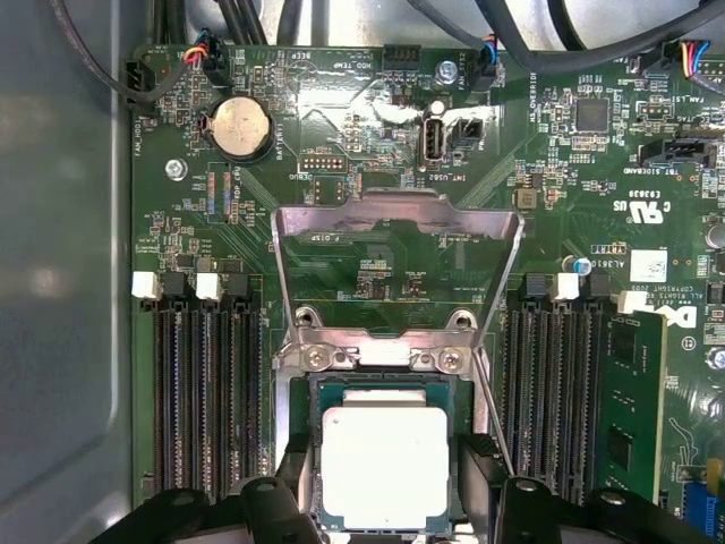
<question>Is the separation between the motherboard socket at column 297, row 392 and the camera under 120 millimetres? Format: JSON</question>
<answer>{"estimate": false}</answer>
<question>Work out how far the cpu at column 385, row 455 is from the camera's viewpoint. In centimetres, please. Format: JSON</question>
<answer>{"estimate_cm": 15.2}</answer>
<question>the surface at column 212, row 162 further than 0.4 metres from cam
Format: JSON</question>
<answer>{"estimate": false}</answer>
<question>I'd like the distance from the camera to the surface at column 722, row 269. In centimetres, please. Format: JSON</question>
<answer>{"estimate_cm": 16.1}</answer>
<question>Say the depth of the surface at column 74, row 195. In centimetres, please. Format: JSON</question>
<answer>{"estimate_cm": 13.3}</answer>
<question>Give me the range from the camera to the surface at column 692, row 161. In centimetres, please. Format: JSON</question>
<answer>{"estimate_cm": 15.8}</answer>
